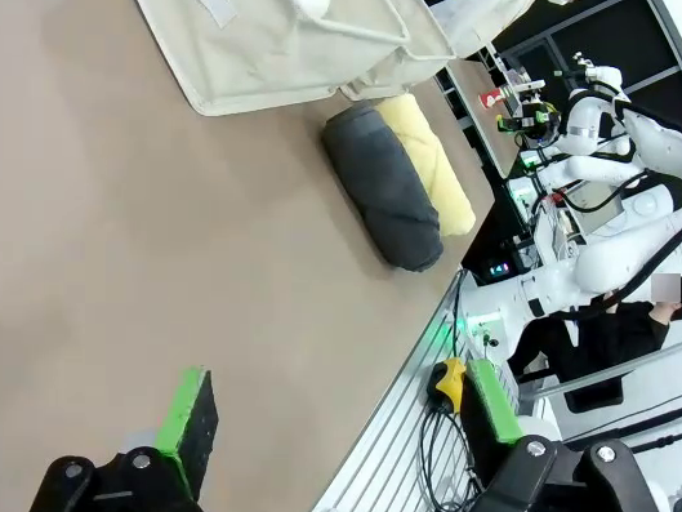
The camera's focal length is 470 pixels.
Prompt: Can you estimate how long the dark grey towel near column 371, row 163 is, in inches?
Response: 8.0 inches.

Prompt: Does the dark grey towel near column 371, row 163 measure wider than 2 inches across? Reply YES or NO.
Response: YES.

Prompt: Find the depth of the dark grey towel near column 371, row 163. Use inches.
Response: 20.3 inches.

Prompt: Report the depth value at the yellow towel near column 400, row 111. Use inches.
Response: 25.6 inches.

